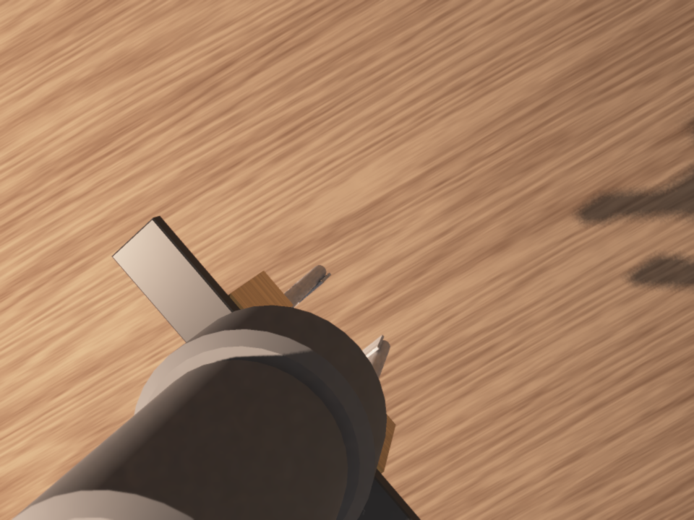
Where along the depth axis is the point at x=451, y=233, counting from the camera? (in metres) 0.563 meters, roughly.
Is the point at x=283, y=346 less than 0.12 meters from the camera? no
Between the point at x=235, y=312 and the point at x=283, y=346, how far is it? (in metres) Roughly 0.033 meters.
